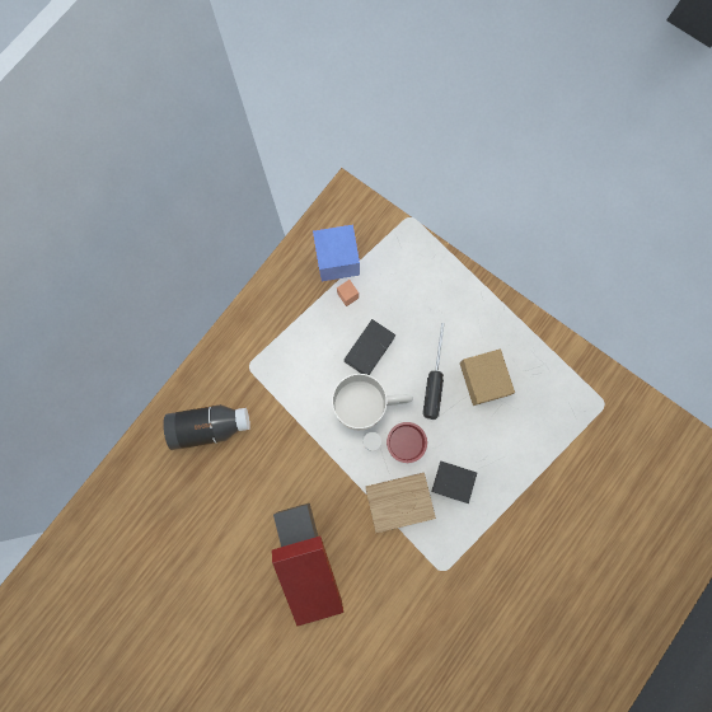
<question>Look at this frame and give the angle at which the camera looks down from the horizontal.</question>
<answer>80 deg</answer>
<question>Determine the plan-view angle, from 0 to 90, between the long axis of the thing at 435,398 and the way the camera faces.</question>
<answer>9 deg</answer>
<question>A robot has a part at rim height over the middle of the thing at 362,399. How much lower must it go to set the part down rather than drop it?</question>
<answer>6.0 cm</answer>
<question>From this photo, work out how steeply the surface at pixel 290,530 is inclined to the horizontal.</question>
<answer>0 deg</answer>
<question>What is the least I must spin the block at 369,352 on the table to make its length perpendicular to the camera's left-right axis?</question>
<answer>35 deg</answer>
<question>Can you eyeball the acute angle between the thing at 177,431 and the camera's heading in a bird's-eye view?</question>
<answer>81 deg</answer>
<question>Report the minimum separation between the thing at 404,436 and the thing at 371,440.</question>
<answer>0.7 cm</answer>
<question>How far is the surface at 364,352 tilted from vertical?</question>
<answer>90 deg</answer>
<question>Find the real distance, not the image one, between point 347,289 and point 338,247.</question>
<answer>5.9 cm</answer>
